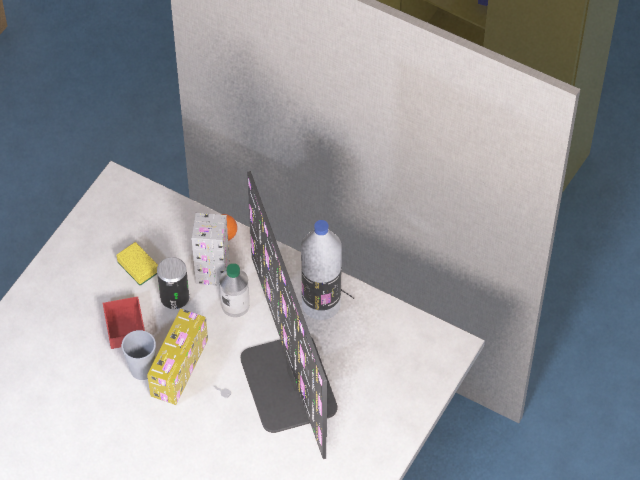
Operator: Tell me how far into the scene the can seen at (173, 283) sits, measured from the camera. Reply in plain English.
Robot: Approximately 4.36 meters.
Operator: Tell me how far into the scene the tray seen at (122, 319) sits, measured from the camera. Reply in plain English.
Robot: Approximately 4.43 meters.
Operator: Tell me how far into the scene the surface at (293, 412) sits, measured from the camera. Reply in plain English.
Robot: Approximately 4.29 meters.
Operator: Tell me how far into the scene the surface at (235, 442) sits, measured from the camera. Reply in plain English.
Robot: Approximately 4.26 meters.
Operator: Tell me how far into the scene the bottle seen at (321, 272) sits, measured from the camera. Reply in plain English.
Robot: Approximately 4.27 meters.
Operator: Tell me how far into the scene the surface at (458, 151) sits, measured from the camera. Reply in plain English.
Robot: Approximately 4.48 meters.
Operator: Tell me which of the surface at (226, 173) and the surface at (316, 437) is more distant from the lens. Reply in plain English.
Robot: Farther: the surface at (226, 173)
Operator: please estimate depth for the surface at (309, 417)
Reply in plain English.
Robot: I'd estimate 4.13 meters.
